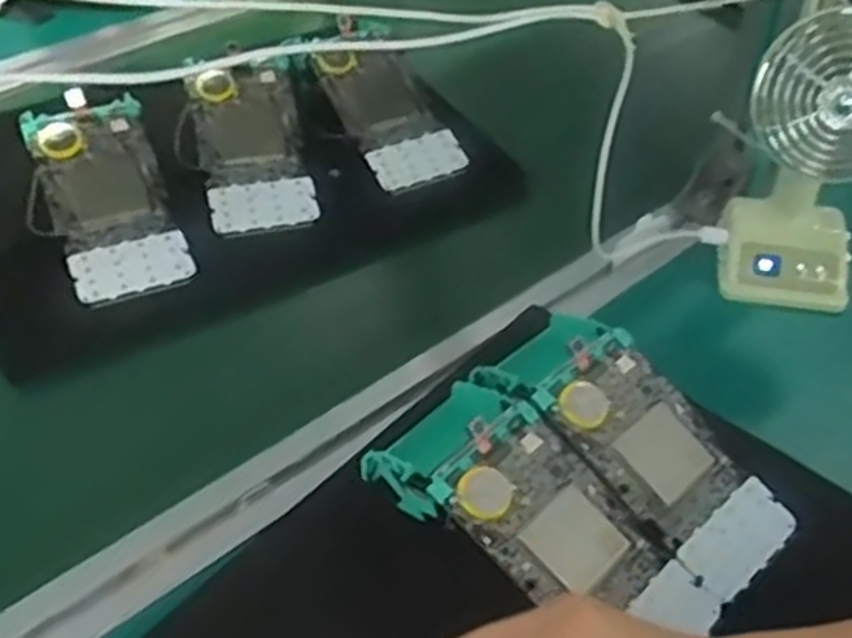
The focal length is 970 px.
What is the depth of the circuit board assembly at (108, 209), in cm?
59.3
